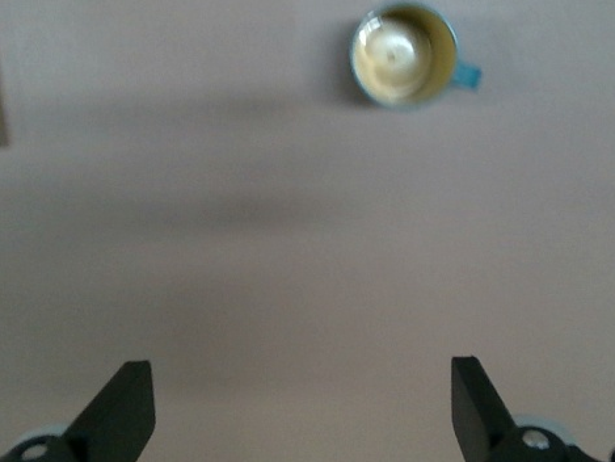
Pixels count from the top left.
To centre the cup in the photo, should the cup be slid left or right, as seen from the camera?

left

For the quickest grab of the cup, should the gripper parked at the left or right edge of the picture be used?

right

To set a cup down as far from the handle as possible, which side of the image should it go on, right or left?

left

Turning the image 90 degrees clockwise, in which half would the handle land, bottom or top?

bottom

